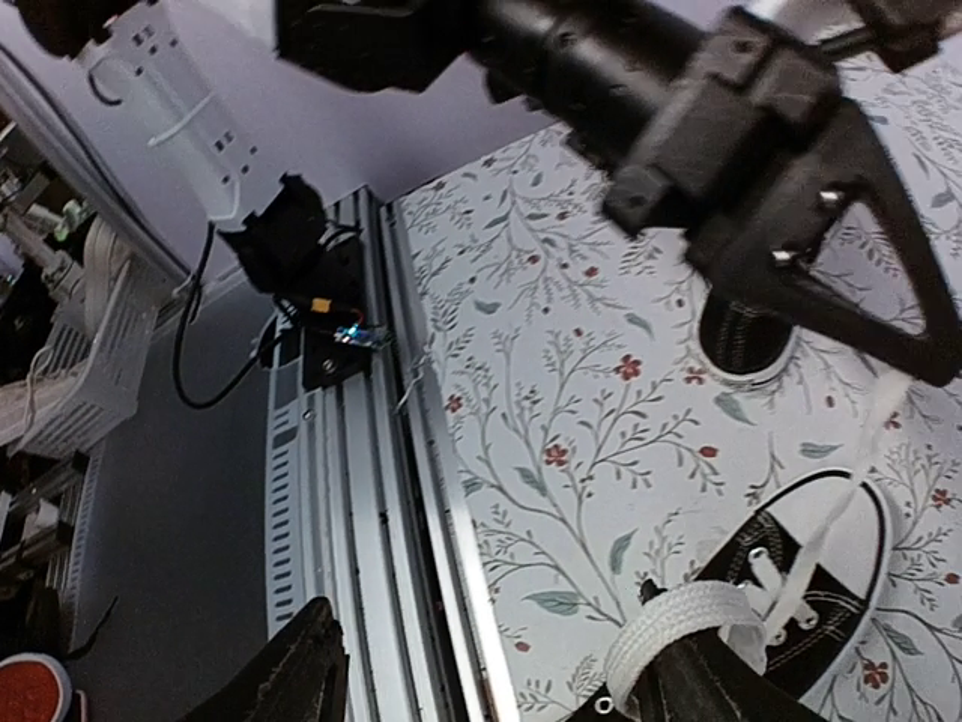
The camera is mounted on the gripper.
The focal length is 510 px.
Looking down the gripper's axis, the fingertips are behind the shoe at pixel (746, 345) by 17 cm.
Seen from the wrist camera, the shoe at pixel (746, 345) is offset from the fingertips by 14 cm to the right.
